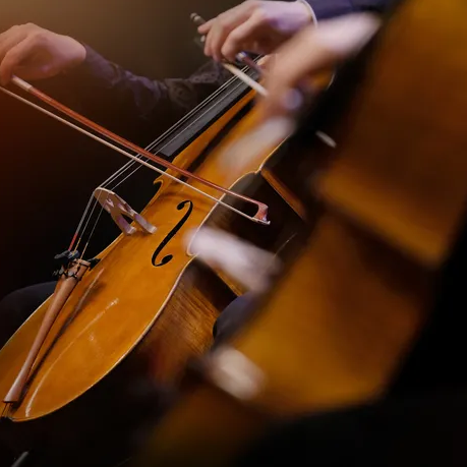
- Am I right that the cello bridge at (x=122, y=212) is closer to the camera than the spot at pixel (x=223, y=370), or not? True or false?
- false
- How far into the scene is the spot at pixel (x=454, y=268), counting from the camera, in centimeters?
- 73.8 centimeters
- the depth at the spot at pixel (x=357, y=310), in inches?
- 30.3 inches
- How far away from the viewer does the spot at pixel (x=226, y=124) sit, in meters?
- 1.362 meters
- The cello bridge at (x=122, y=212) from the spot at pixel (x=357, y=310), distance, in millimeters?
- 620 millimeters
